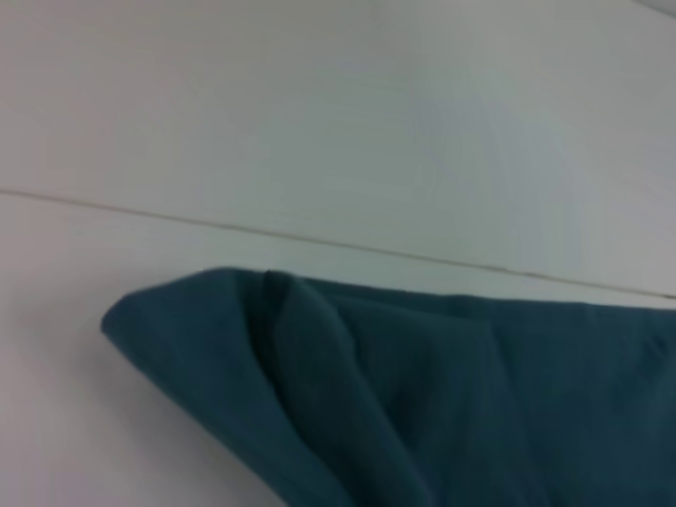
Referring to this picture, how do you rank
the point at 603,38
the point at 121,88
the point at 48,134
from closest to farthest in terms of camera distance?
the point at 48,134 < the point at 121,88 < the point at 603,38

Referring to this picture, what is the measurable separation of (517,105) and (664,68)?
1.138 ft

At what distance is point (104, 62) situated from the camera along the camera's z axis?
1.125 feet

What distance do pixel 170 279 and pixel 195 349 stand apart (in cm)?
3.9

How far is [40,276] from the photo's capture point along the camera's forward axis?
9.51 inches

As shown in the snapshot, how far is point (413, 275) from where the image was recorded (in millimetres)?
326

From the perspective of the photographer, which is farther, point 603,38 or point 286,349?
point 603,38

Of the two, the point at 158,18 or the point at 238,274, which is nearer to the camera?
the point at 238,274

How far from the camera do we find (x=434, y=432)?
0.264 metres

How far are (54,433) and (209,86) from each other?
0.222 metres

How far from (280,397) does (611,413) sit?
0.171 meters

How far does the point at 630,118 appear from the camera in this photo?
593 mm

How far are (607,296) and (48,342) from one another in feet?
0.996

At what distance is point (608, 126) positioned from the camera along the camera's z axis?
56.1 centimetres

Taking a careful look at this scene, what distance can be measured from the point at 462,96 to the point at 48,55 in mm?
289

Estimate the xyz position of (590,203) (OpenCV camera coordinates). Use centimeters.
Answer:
(18.1, -3.8, 45.2)

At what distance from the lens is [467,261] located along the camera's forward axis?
35.1 centimetres

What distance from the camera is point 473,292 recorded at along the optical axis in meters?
0.336

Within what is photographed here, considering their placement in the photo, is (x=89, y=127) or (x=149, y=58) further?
(x=149, y=58)

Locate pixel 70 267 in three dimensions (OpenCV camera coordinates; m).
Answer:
(-0.100, 0.004, 0.249)

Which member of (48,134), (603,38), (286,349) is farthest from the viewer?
(603,38)

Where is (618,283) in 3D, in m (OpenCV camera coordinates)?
(0.175, 0.016, 0.396)

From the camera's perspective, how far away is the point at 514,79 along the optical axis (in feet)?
1.798
